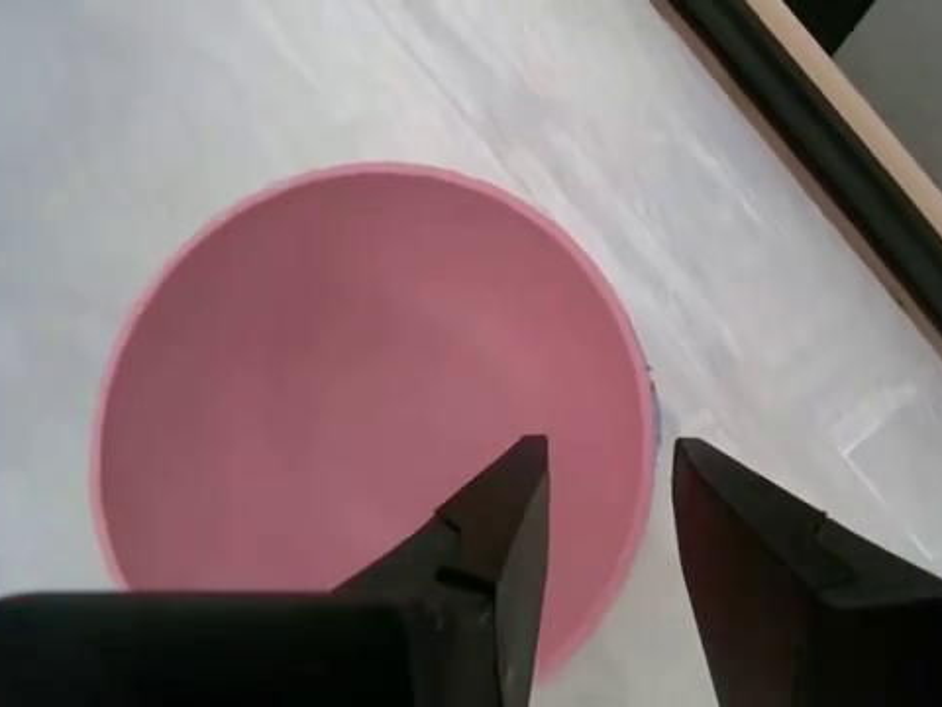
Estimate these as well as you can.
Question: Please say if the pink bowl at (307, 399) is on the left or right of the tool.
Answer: left

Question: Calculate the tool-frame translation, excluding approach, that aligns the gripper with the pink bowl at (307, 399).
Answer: left 0.093 m, then down 0.035 m

